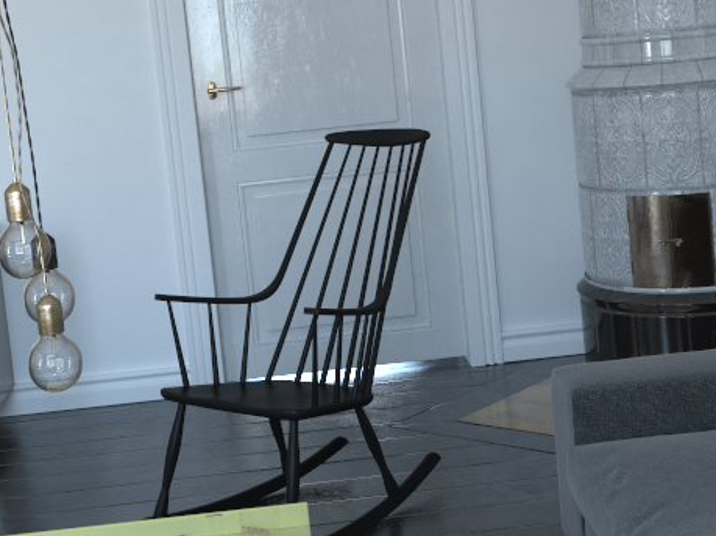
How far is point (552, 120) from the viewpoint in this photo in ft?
16.7

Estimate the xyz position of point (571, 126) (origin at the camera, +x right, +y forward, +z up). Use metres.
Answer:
(0.79, 5.11, 0.53)

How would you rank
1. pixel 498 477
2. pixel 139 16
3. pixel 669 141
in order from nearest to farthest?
pixel 498 477
pixel 669 141
pixel 139 16

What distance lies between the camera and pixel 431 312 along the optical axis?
206 inches

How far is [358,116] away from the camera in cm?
509

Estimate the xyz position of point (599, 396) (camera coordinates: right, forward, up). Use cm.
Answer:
(52, 304, -28)

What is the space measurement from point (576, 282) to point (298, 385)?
1706 mm

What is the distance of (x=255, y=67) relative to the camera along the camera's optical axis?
503 centimetres

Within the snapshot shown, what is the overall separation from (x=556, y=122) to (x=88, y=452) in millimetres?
2062

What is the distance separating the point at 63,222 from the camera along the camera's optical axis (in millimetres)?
5022

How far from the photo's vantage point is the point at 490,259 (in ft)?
16.9

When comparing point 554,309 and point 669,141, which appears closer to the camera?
point 669,141

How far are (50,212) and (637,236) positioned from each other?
2.10 m

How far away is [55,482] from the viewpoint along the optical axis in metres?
4.29

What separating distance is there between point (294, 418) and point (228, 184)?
186 centimetres

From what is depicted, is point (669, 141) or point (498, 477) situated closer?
point (498, 477)

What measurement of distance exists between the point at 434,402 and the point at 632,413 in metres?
1.77

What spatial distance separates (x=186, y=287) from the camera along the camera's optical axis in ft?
16.6

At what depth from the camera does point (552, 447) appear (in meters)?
4.18

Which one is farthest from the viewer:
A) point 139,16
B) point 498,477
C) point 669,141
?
point 139,16

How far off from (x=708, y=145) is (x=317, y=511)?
5.73 feet

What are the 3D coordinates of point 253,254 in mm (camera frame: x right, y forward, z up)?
(-393, 5157, 52)

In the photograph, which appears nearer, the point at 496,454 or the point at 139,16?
the point at 496,454
